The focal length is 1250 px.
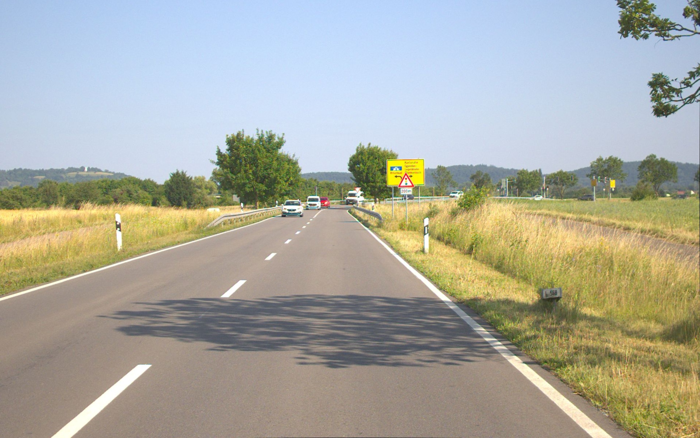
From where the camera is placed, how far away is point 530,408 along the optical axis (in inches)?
359

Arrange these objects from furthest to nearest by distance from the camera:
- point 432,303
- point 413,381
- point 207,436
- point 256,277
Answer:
point 256,277, point 432,303, point 413,381, point 207,436

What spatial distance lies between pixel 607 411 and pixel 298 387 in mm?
2489

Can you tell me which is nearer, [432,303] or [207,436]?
[207,436]

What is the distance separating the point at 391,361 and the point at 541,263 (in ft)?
48.1

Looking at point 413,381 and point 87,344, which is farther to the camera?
point 87,344

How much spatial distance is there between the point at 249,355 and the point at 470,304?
6.59 m

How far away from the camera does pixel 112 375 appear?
35.4 feet

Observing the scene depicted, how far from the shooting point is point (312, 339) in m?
13.6

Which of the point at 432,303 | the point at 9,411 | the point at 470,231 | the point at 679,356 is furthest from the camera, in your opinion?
the point at 470,231

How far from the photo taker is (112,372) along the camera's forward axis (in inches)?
435

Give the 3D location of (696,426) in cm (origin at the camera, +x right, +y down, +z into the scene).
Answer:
(229, 139, 822)

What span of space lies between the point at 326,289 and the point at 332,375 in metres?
10.3

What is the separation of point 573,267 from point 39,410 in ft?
51.4

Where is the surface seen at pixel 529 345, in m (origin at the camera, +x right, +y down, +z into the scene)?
(1.89, 1.35, 12.98)

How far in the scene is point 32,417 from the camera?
345 inches

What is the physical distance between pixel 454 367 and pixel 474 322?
4367 millimetres

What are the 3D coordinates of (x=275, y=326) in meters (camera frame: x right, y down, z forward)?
(-0.87, 1.34, 15.01)

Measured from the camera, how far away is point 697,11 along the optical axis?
34.4ft

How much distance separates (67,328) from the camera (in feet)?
48.8

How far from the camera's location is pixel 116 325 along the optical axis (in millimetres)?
15196

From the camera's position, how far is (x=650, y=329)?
52.4 ft

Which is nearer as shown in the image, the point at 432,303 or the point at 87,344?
the point at 87,344
